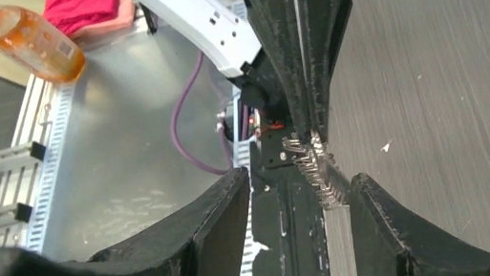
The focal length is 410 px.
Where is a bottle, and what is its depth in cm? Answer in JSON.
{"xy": [31, 39], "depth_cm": 70.7}
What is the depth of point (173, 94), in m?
0.728
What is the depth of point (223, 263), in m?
0.105
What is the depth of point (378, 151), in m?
0.577
